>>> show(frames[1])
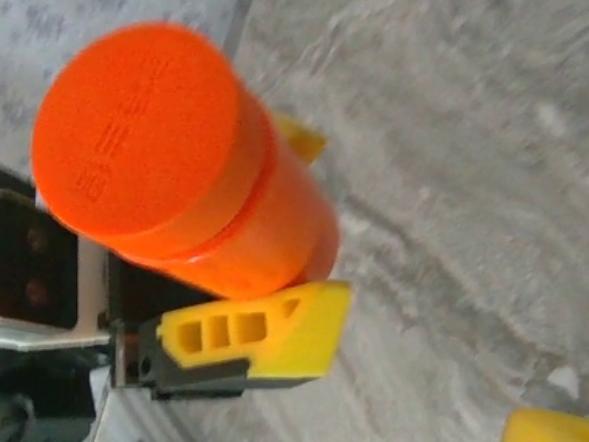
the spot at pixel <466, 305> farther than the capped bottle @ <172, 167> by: 35.4 centimeters.
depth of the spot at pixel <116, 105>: 12.7 centimeters.
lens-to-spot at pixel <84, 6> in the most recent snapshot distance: 71.5 centimeters.
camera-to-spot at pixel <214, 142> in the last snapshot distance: 12.0 centimeters.
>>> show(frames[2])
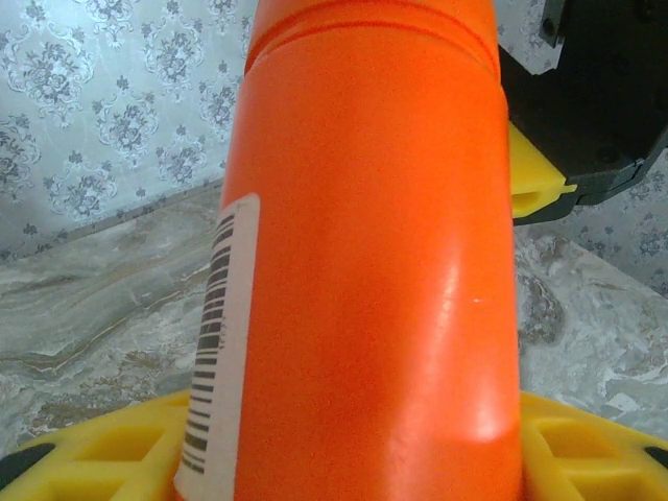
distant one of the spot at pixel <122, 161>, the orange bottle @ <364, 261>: The spot at pixel <122, 161>.
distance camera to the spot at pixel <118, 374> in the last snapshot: 33.4 centimeters.
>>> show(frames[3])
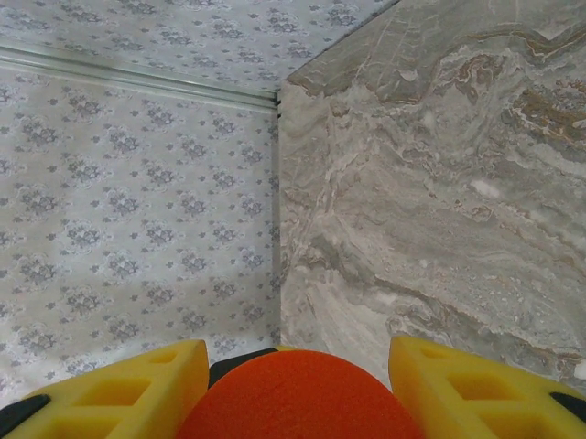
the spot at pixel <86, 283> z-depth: 62.6 centimeters.
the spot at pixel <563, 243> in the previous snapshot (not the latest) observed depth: 60.0 centimeters.
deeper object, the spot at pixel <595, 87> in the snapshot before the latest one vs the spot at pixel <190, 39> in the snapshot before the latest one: The spot at pixel <190, 39> in the snapshot before the latest one.
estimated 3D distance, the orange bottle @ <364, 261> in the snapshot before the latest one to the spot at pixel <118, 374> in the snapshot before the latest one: 35.0 centimeters.
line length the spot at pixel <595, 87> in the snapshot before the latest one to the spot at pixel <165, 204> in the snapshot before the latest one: 48.6 centimeters.
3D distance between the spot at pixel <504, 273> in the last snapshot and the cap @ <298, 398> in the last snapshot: 33.2 centimeters.
